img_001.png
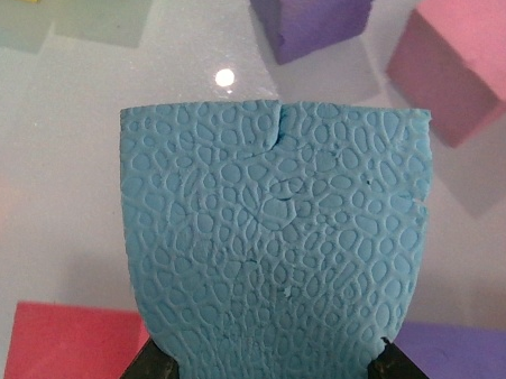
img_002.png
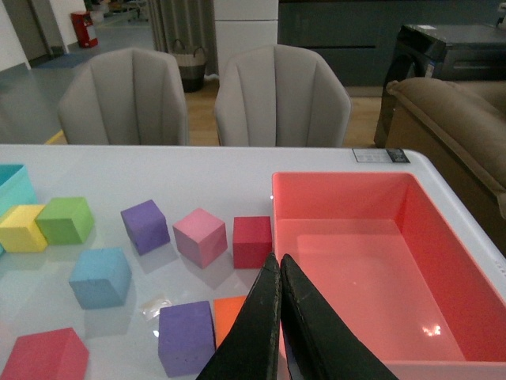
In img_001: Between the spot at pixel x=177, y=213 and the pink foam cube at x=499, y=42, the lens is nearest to the spot at pixel x=177, y=213.
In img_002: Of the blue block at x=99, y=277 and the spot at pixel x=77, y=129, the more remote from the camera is the spot at pixel x=77, y=129.
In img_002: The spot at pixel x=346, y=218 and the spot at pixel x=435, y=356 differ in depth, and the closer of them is the spot at pixel x=435, y=356.
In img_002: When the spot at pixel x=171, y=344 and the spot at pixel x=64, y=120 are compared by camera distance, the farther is the spot at pixel x=64, y=120.
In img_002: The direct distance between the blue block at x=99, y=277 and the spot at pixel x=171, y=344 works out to 146 millimeters.
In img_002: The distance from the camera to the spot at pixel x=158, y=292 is 478 millimeters.
